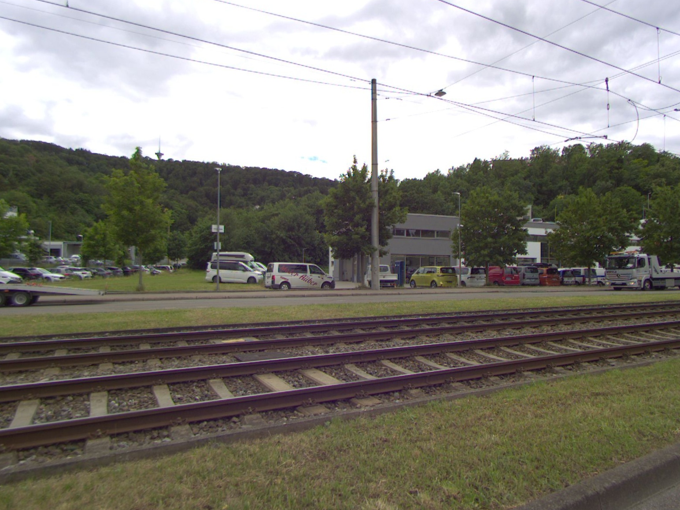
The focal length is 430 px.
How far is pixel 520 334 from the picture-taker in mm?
8493

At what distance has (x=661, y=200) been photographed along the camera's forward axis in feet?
140

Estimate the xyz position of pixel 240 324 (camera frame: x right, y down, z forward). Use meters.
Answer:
(-2.21, 1.48, 9.55)

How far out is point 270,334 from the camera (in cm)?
899

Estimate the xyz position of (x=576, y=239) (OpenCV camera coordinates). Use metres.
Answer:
(21.20, -1.32, 39.46)

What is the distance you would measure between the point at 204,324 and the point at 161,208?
48.3ft

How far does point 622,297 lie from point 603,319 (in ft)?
24.3

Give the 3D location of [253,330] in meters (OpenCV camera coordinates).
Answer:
(-1.82, 1.53, 9.02)

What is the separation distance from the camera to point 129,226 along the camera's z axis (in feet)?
72.4

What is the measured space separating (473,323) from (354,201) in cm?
1749

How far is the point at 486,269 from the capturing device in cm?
3824

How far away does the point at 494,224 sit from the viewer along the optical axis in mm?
32891

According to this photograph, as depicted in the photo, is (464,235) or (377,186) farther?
(464,235)

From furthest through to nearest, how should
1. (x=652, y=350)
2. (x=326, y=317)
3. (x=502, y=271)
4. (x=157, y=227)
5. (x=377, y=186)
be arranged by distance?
(x=502, y=271), (x=377, y=186), (x=157, y=227), (x=326, y=317), (x=652, y=350)

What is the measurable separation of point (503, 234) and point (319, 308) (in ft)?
75.5

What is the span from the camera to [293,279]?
94.5ft

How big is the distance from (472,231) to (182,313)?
26.8 m

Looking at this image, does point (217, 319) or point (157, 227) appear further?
point (157, 227)

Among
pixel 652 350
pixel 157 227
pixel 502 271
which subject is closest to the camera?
pixel 652 350

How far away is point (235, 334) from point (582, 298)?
13.6m

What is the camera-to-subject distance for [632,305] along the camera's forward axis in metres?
15.9

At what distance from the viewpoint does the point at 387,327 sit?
34.1 feet

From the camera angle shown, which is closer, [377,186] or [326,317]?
[326,317]
